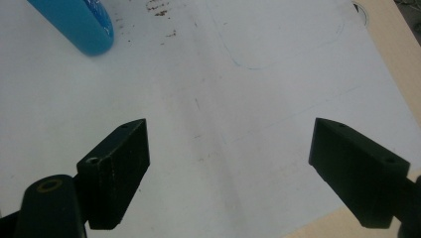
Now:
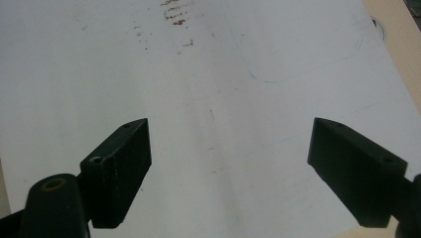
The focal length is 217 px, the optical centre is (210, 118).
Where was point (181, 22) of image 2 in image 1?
[163, 13]
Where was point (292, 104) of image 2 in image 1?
[276, 90]
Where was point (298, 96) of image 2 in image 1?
[282, 82]
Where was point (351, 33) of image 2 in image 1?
[333, 18]
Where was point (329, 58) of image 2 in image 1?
[312, 43]
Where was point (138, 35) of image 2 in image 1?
[120, 27]
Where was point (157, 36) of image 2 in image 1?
[140, 27]
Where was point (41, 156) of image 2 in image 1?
[27, 151]
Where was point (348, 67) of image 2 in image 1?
[330, 52]
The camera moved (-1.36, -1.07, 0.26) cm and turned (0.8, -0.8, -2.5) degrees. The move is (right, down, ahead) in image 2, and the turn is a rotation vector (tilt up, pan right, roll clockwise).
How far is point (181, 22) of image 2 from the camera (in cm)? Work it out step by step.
Match in image 1: (163, 13)
Lens distortion: small
Without the rotation = (163, 13) rotated by (-0.8, 0.8, 2.5) degrees = (171, 15)
Shift in x = 171 - 181 = -10 px
Pixels from centre = 171 - 210 = -39 px
Depth = (focal length * move right - pixels from centre * move ahead) / shift = (217 * (-1.36) - (-39) * 0.26) / (-10) = (-295.12 - (-10.14)) / (-10) = -284.98 / (-10) = 28.5 cm
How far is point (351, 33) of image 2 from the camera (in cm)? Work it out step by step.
Match in image 1: (333, 18)
Lens distortion: small
Without the rotation = (333, 18) rotated by (-0.8, 0.8, 2.5) degrees = (340, 26)
Shift in x = 340 - 351 = -11 px
Pixels from centre = 340 - 210 = 130 px
Depth = (focal length * move right - pixels from centre * move ahead) / shift = (217 * (-1.36) - 130 * 0.26) / (-11) = (-295.12 - 33.8) / (-11) = -328.92 / (-11) = 29.9 cm
